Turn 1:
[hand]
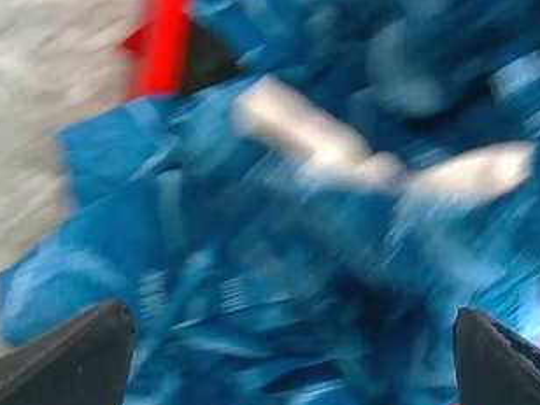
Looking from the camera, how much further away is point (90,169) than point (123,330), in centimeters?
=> Approx. 15.7cm.
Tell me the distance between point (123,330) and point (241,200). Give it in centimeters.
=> Approx. 15.0cm.
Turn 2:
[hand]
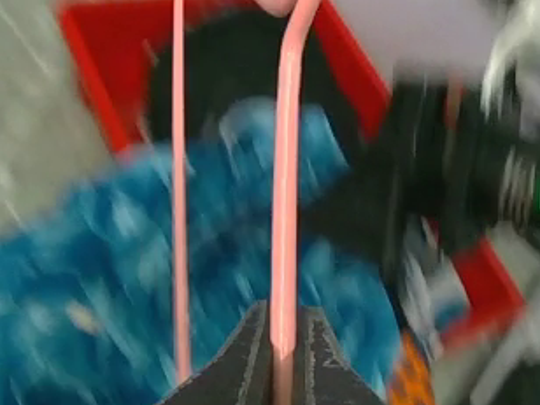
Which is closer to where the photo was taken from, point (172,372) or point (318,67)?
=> Point (172,372).
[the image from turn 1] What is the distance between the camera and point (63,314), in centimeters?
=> Approx. 27.9cm.
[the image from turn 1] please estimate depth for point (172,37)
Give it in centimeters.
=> Approx. 34.7cm.
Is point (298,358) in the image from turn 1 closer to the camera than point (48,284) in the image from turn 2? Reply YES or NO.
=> YES.
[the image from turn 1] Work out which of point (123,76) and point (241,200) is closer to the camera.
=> Point (241,200).
